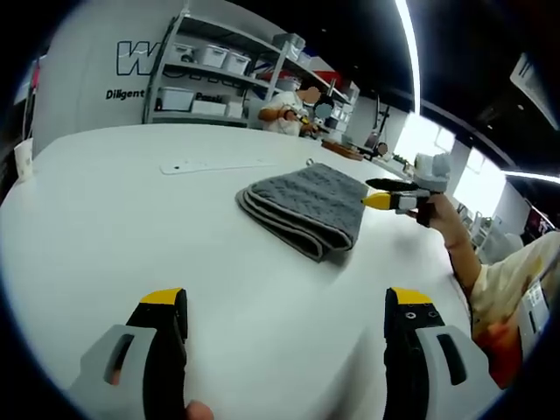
Is pixel [205, 264] further away from the camera than pixel [336, 201]?
A) Yes
B) No
B
Range to pixel [349, 103]?
A) 197 cm
B) 410 cm
B
How far apart, point to point, are pixel [336, 201] and pixel [367, 109]?
A) 628 cm
B) 293 cm
A
i need the depth for pixel [273, 235]
A) 23 cm
B) 13 cm
C) 40 cm
D) 7 cm
A
